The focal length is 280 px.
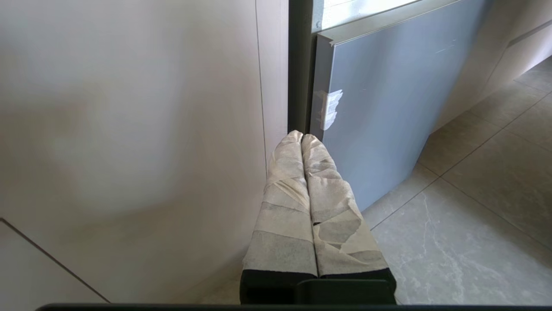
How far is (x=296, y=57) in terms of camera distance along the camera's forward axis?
1.944 ft

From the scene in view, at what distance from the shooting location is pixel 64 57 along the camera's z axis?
353 millimetres

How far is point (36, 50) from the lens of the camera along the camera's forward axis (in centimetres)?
33.4

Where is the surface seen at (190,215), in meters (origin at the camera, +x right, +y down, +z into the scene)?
(-0.195, 0.136, 0.667)

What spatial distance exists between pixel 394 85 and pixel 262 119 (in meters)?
0.35

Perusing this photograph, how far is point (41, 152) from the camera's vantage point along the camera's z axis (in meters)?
0.40

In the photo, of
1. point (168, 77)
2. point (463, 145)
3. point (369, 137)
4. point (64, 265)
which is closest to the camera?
point (168, 77)

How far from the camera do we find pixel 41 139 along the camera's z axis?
0.39 m

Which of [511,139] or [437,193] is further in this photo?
[511,139]

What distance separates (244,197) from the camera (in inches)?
29.58

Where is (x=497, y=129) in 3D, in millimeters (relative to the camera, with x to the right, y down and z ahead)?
(1209, -148, 1533)

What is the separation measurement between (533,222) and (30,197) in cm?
157.2

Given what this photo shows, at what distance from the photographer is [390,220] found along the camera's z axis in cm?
114.8

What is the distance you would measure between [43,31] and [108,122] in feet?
0.45

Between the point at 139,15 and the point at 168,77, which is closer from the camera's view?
the point at 139,15

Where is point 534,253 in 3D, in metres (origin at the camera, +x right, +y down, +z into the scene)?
(0.952, 0.353, 1.037)

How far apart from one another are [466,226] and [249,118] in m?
1.03

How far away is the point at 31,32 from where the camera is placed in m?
0.32

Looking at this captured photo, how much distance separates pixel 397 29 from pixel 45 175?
676mm

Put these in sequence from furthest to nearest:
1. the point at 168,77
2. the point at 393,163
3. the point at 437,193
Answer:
the point at 437,193 → the point at 393,163 → the point at 168,77

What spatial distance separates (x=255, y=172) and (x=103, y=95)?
387 millimetres

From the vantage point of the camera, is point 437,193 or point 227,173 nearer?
point 227,173

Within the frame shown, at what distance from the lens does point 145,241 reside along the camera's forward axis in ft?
2.07
